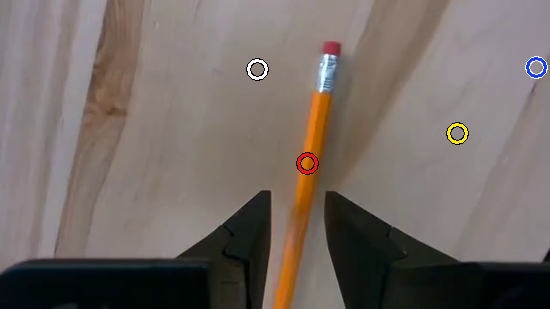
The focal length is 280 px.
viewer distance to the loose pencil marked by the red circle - 11.7 cm
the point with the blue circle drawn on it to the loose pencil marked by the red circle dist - 11.7 cm
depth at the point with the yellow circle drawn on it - 13.3 cm
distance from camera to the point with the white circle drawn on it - 11.7 cm
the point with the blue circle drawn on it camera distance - 12.8 cm
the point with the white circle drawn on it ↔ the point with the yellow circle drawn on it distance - 10.0 cm
